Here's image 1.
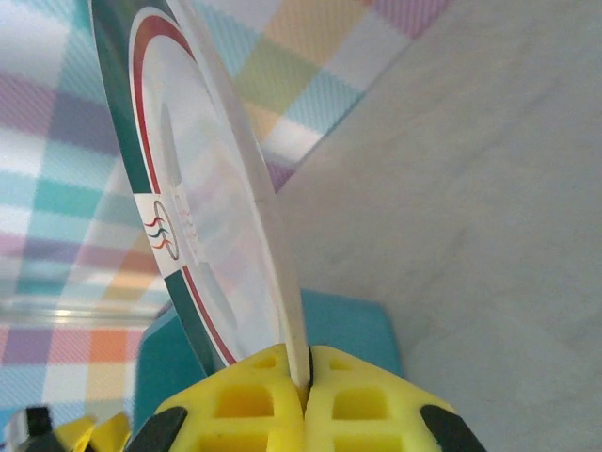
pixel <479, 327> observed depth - 12.9 in
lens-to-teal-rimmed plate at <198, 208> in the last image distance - 7.1 in
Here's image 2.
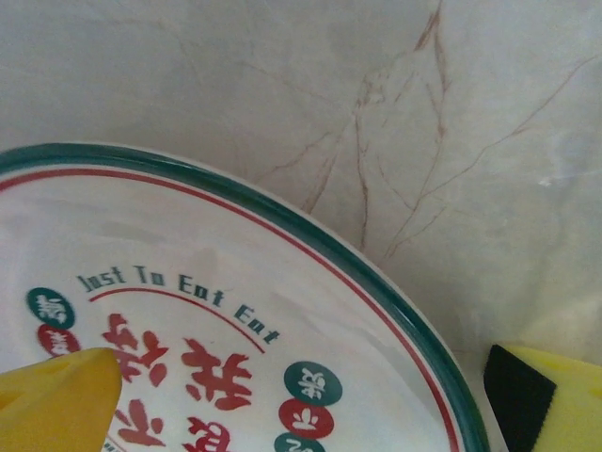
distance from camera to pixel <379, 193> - 3.3 in
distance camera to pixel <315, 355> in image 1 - 3.3 in
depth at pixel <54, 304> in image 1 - 35.4 in
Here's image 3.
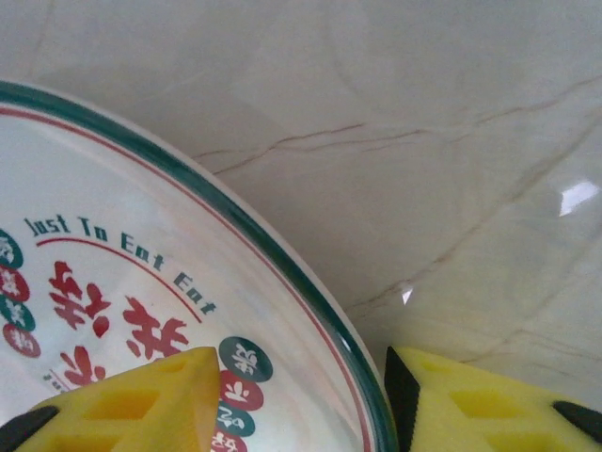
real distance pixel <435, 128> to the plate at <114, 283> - 3.5 in
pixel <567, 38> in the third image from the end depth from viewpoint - 12.3 in
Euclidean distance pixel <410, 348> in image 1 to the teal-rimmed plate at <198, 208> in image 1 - 11.5 in
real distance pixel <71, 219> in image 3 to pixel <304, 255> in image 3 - 2.4 in
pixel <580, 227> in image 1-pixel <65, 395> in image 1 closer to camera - Pixel <580, 227> in image 1
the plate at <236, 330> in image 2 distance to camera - 3.9 in
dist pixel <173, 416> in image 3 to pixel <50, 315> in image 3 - 3.3 in
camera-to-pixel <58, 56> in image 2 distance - 3.5 in
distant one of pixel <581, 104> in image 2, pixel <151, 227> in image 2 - Pixel <151, 227> in image 2
